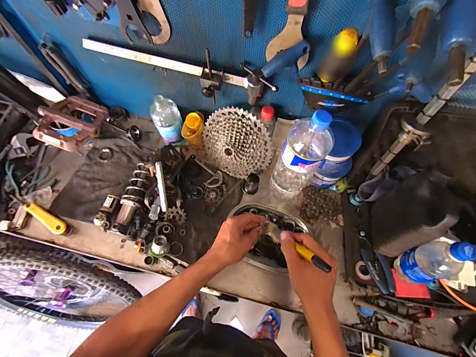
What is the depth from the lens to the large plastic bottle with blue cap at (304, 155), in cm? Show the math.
Edges: (329, 113), (270, 195)
Actual size parallel to the image plane ≈ 23.2 cm
Apparent size = √((329 - 270)² + (195 - 113)²) = 101 px
Focal length ≈ 230 px
Distance = focal length · actual size / apparent size = 230 · 23.2 / 101 = 52.8 cm
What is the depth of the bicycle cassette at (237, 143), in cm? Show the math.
Edges: (237, 107), (237, 178)
Actual size parallel to the image plane ≈ 18.4 cm
Apparent size = 178 - 107 = 71 px
Distance = focal length · actual size / apparent size = 230 · 18.4 / 71 = 59.6 cm
